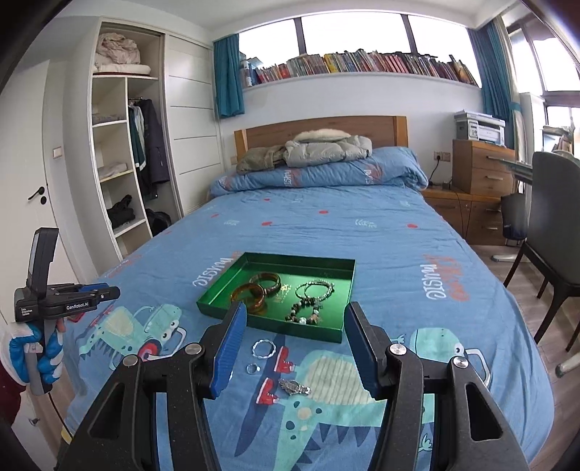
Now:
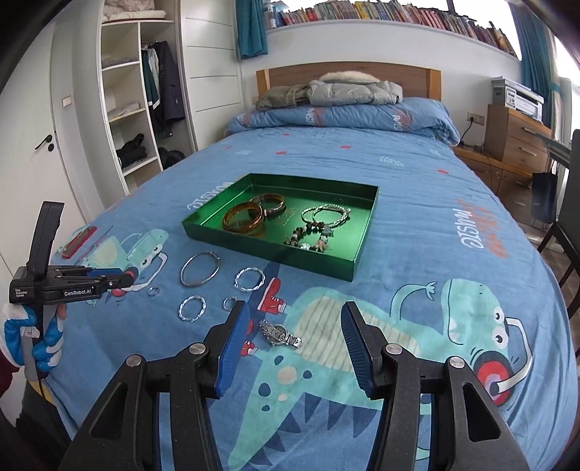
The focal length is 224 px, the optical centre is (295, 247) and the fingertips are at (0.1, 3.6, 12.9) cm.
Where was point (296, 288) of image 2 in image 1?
[300, 353]
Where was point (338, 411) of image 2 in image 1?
[343, 432]
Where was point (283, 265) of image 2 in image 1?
[288, 335]
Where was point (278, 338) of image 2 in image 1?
[294, 389]
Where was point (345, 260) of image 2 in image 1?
[335, 329]
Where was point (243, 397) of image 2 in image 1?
[275, 432]
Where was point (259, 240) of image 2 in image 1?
[265, 318]
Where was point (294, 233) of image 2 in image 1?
[292, 309]
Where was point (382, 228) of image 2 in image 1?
[361, 296]
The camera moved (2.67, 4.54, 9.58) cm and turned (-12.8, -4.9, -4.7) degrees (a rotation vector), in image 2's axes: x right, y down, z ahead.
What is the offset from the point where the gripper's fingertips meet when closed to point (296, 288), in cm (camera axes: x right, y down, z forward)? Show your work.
Match in image 1: (300, 353)
Lens distortion: small
Corrected for the turn = (300, 353) rotated by (12.8, 4.9, 4.7) degrees = (312, 298)
Parallax in x = 312 − 296 = 16 px
Pixels from centre = 312 − 295 = 17 px
Depth = (focal length × move right − pixels from centre × move ahead) ÷ parallax = (224 × 2.67 − 17 × 9.58) ÷ 16 = (598.08 − 162.86) ÷ 16 = 435.22 ÷ 16 = 27.2 cm
Right of the camera = (x − centre x) × depth ÷ focal length = (296 − 295) × 27.2 ÷ 224 = 0.1 cm
Down from the camera = (y − centre y) × depth ÷ focal length = (288 − 247) × 27.2 ÷ 224 = 5.0 cm
From the fingertips = (right, down, depth) − fingertips = (0.1, 5.0, 27.2) − (0.1, 3.6, 12.9) = (0.0, 1.4, 14.3) cm
Is that point where the fingertips would close? no
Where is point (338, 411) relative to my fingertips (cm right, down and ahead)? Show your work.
Match in image 1: (343, 432)
Lens distortion: too large to triangulate
Depth by eye ≈ 15.5 cm
Right of the camera ≈ 3.8 cm
Down from the camera ≈ 14.5 cm
From the fingertips = (right, down, depth) − fingertips = (3.8, 14.5, 15.5) − (0.1, 3.6, 12.9) = (3.7, 10.9, 2.6) cm
Is that point where the fingertips would close? no
